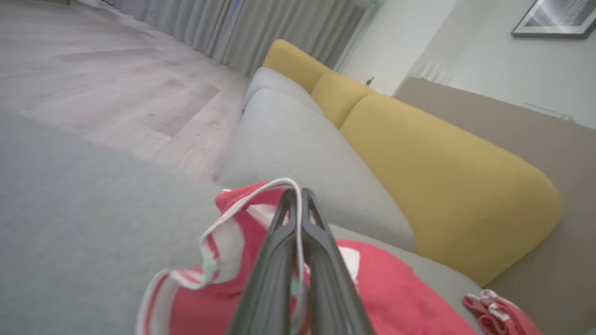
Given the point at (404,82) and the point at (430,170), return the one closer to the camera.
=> The point at (430,170).
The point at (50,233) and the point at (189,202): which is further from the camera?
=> The point at (189,202).
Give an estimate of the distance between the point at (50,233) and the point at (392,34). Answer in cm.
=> About 256.5cm.
